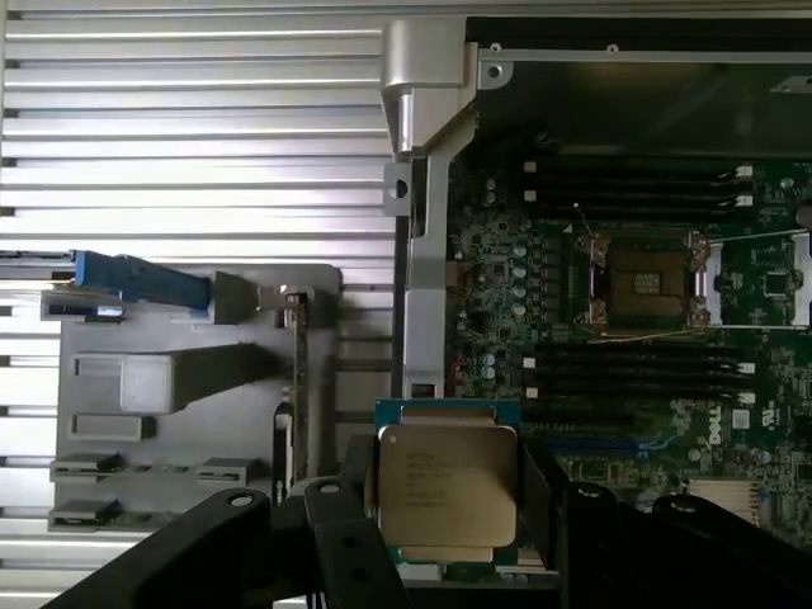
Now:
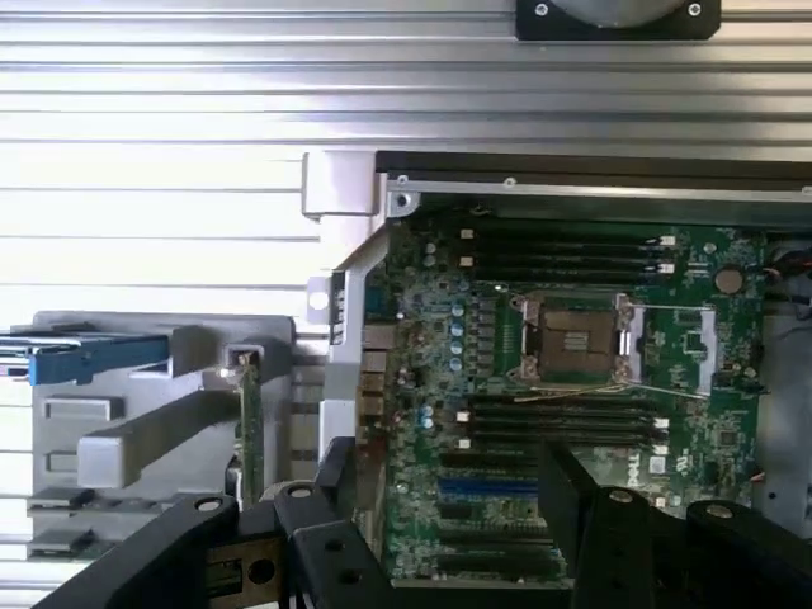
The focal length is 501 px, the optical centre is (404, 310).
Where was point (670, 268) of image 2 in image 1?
[749, 200]
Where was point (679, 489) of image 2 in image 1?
[766, 446]
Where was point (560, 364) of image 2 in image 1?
[630, 309]
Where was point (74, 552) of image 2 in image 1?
[99, 521]
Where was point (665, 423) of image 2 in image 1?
[751, 368]
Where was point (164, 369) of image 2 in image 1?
[205, 314]
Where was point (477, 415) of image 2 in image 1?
[543, 364]
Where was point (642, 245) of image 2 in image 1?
[714, 181]
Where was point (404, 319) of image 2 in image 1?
[462, 260]
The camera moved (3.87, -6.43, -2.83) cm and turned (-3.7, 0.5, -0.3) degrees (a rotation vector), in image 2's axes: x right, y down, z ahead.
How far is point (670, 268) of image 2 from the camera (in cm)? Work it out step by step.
Same point in image 1: (749, 200)
Lens distortion: small
Corrected for the turn = (749, 200) rotated by (3.7, -0.5, 0.3) degrees = (749, 168)
Disparity in y = 168 - 268 = -100 px
Pixels from centre = 168 - 310 = -142 px
Depth = (focal length * move down - pixels from centre * move ahead) / disparity = (501 * (-6.43) - (-142) * (-2.83)) / (-100) = (-3221.43 - 401.86) / (-100) = -3623.29 / (-100) = 36.2 cm
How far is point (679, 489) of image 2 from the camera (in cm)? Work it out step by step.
Same point in image 1: (766, 446)
Lens distortion: small
Corrected for the turn = (766, 446) rotated by (3.7, -0.5, 0.3) degrees = (753, 413)
Disparity in y = 413 - 489 = -76 px
Pixels from centre = 413 - 310 = 103 px
Depth = (focal length * move down - pixels from centre * move ahead) / disparity = (501 * (-6.43) - 103 * (-2.83)) / (-76) = (-3221.43 - (-291.49)) / (-76) = -2929.94 / (-76) = 38.6 cm
